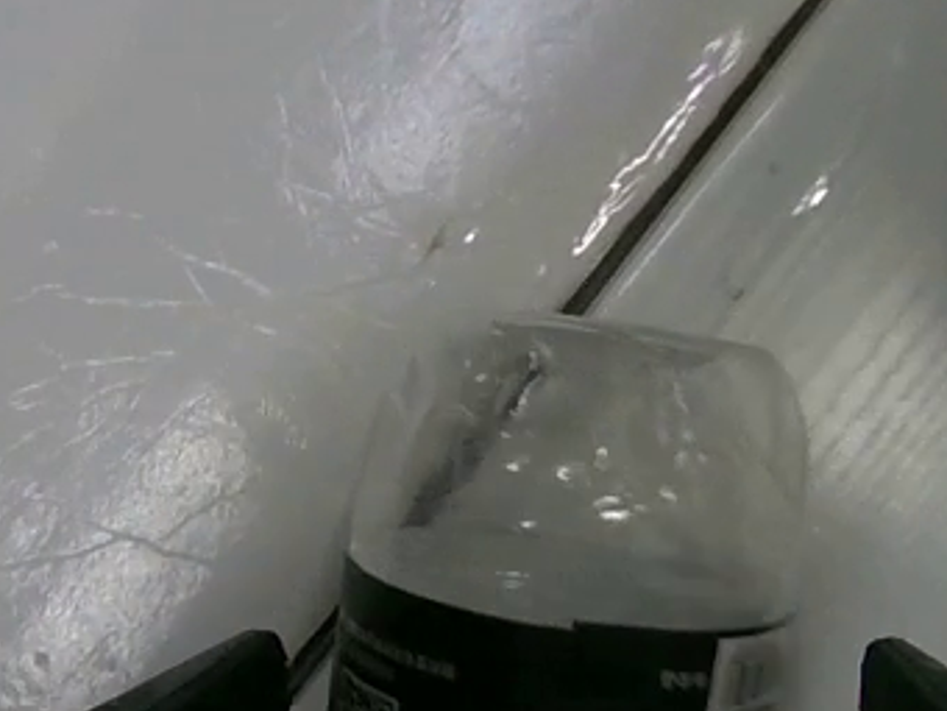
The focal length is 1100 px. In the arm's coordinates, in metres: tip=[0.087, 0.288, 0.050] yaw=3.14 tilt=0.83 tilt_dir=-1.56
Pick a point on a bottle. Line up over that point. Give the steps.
Bottle: pixel (569, 609)
Spot straight below the gripper: (566, 659)
Offset right in the image ≈ 0.001 m
Offset up in the image ≈ 0.009 m
Image right, in the arm's axes = (cos(yaw), sin(yaw)) = (cos(3.14), sin(3.14)) = (-1.000, 0.002)
Image up, in the arm's axes = (-sin(yaw), cos(yaw)) = (-0.002, -1.000)
Move = offset right * image right + offset up * image up = 0.001 * (-1.000, 0.002) + 0.009 * (-0.002, -1.000) = (-0.001, -0.009) m
Goal = tip + move = (0.087, 0.288) + (-0.001, -0.009) = (0.086, 0.279) m
Distance to move = sqrt((-0.001)^2 + (-0.009)^2) = 0.009 m
Lined up before moving (within 0.02 m)? 0.009 < 0.02, so yes
